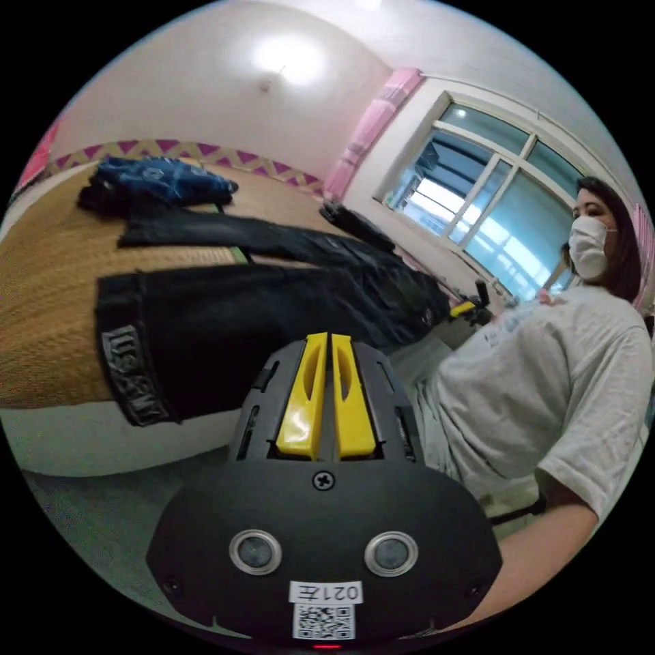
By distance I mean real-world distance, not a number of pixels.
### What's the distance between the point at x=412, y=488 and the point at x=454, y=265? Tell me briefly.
Somewhere around 1.78m.

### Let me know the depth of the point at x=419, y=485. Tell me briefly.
Approximately 0.04m.

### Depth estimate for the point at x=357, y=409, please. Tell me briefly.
Around 0.08m.

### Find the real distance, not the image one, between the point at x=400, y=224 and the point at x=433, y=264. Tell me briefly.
My estimate is 0.51m.

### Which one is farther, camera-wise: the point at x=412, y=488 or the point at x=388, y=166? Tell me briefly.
It would be the point at x=388, y=166.

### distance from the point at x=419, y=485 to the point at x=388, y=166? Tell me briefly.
The distance is about 2.32m.

